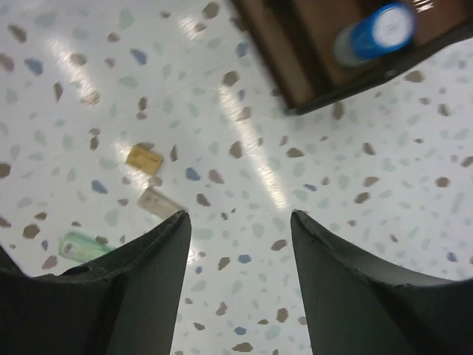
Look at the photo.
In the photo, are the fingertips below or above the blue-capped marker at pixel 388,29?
Below.
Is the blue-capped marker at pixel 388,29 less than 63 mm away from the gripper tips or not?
No.
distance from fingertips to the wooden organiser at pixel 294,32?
Around 20 cm.
